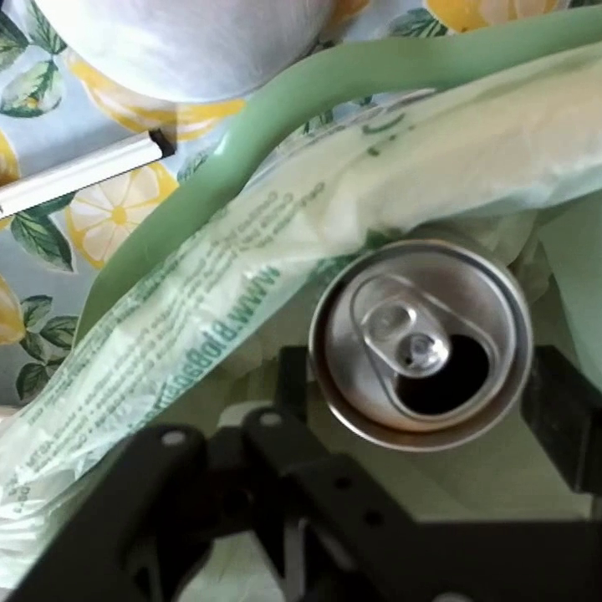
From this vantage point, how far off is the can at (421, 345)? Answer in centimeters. 15.2 cm
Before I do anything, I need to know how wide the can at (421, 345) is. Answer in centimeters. 5.5 cm
